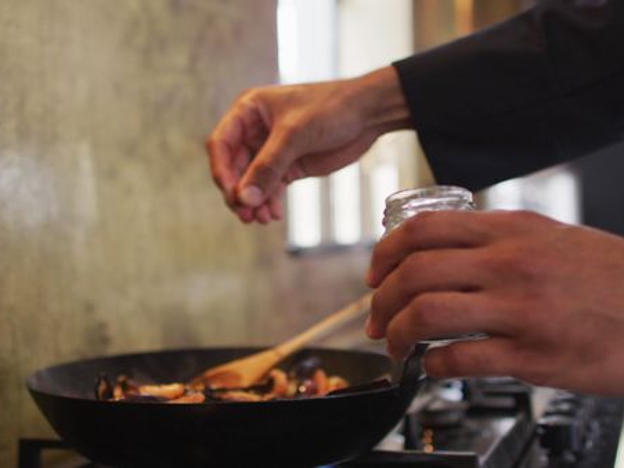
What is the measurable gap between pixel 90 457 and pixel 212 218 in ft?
2.64

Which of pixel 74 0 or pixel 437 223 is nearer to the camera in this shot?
pixel 437 223

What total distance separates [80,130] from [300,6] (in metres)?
1.28

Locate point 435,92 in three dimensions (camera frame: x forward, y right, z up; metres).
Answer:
(1.04, 0.14, 0.16)

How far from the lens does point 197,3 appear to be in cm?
158

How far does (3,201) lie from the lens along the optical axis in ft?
3.65

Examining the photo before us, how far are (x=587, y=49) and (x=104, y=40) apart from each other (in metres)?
0.69

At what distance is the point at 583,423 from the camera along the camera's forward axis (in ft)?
3.77

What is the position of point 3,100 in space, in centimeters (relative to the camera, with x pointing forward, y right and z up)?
(111, -38, 16)

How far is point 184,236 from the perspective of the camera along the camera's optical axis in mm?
1516

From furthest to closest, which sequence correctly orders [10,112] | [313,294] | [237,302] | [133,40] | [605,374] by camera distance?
[313,294] → [237,302] → [133,40] → [10,112] → [605,374]

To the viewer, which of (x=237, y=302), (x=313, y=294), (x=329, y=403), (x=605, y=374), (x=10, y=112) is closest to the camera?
(x=605, y=374)

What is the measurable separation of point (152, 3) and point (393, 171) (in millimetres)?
1526

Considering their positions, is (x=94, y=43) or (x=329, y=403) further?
(x=94, y=43)

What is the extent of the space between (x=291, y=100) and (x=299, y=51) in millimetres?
1395

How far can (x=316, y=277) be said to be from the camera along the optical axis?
209 centimetres

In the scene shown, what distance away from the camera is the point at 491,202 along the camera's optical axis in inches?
142

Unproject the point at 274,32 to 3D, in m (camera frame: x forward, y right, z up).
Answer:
(1.85, -0.08, 0.41)

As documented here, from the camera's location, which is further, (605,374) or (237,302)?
(237,302)

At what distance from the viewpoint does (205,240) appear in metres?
1.58

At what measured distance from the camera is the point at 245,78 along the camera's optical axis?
1730 millimetres

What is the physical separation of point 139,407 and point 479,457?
1.26 feet

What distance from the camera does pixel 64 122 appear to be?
4.04 ft
